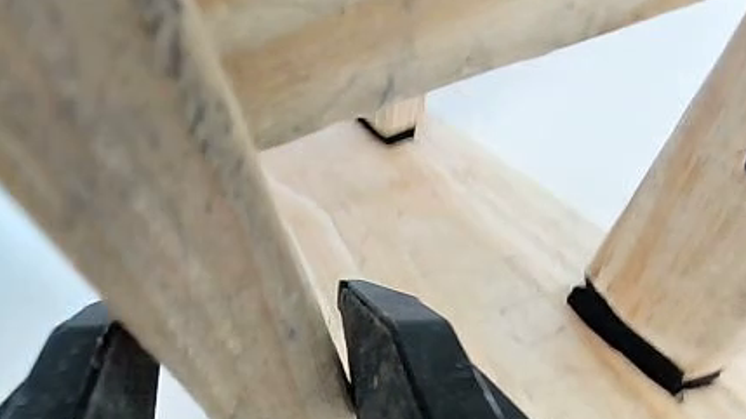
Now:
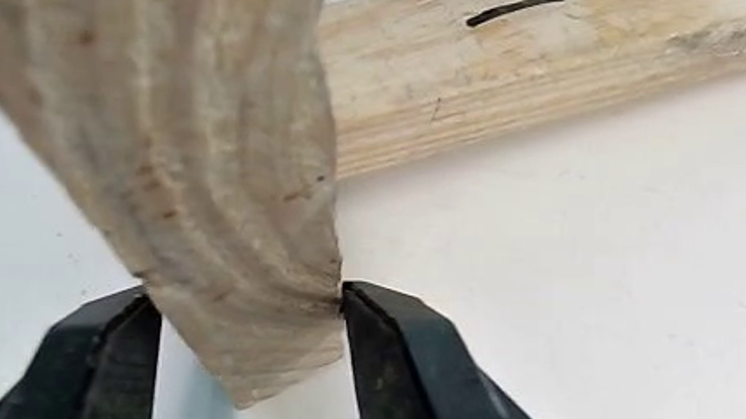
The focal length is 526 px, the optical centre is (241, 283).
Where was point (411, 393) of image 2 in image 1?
on the gripper
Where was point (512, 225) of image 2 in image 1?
out of view
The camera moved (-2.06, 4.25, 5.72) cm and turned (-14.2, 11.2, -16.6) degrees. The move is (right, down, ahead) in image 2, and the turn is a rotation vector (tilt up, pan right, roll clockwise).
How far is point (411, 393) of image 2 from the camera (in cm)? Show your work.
Match in image 1: it moves with the camera, so can't triangulate
Estimated depth ≈ 6.5 cm
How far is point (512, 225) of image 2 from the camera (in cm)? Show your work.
Match in image 1: out of view, so can't triangulate
Estimated depth ≈ 12.5 cm
